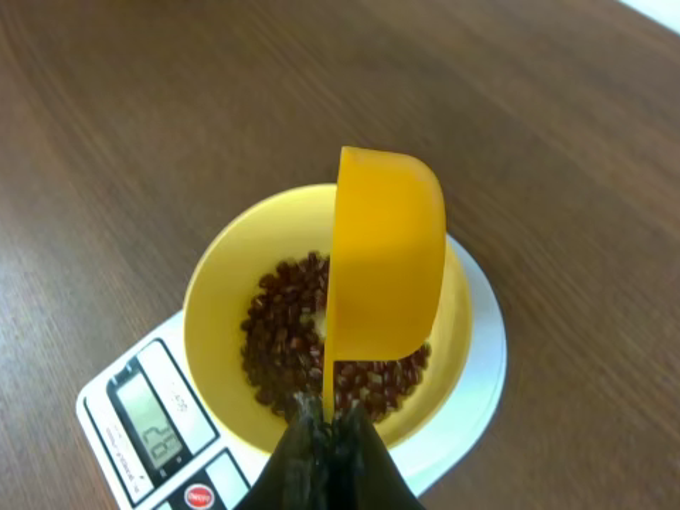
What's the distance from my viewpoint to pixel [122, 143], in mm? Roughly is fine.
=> about 356 mm
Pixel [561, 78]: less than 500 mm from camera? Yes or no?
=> yes
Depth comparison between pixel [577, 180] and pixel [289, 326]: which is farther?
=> pixel [577, 180]
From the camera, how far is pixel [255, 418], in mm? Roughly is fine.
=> about 197 mm
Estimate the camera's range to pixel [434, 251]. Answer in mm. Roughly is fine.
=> about 115 mm
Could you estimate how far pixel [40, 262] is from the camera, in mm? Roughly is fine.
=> about 314 mm
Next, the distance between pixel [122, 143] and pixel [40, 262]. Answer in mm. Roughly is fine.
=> about 108 mm
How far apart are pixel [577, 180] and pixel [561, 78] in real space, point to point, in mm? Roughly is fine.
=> about 92 mm
